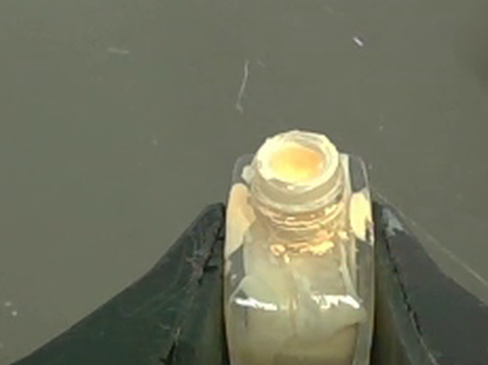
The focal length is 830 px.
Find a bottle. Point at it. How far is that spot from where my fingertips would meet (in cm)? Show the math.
Where the fingertips would meet: at (301, 225), depth ≈ 14.9 cm
Bottle: at (301, 222), depth ≈ 10.9 cm
Ahead = object depth − fingertip depth = 10.9 − 14.9 = -4.0 cm
Right of the fingertips ≈ 0.0 cm
Down from the fingertips ≈ -0.6 cm
Distance = √(ahead² + right² + down²) = √((-4.0)² + 0.0² + (-0.6)²) = 4.0 cm
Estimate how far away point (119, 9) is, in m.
0.48
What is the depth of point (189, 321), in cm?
9.1
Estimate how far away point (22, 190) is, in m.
0.38
